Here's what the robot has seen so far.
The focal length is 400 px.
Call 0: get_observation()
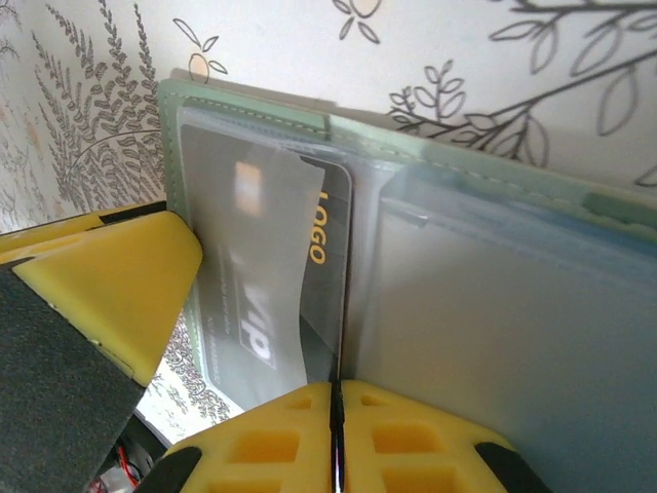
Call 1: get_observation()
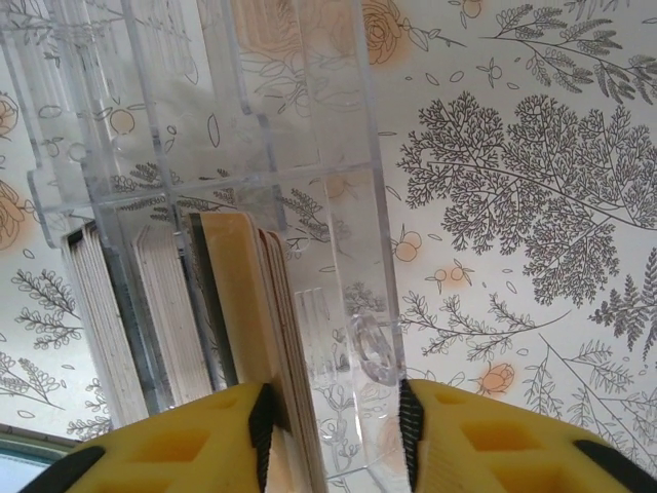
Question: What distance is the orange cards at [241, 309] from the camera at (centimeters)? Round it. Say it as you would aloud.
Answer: nine centimetres

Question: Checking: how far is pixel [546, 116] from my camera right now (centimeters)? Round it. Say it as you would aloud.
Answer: twenty centimetres

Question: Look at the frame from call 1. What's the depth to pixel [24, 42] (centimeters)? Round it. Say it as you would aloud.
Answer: fifteen centimetres

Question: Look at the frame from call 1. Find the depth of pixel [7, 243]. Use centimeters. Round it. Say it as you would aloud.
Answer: sixteen centimetres

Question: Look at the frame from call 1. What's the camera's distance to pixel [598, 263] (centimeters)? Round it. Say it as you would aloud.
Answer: twenty-two centimetres

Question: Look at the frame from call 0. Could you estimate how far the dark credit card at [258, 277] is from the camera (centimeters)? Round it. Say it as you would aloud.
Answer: ten centimetres

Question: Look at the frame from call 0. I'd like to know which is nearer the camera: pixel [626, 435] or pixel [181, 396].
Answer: pixel [626, 435]

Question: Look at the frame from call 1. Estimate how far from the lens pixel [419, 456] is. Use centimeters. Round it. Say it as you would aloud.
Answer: eight centimetres

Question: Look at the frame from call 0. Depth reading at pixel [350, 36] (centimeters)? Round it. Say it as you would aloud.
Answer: seven centimetres

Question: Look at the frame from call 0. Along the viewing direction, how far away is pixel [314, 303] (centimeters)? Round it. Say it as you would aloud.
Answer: nine centimetres

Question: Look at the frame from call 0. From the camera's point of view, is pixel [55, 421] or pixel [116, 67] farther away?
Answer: pixel [116, 67]

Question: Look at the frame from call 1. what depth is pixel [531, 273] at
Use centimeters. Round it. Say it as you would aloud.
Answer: twenty-one centimetres

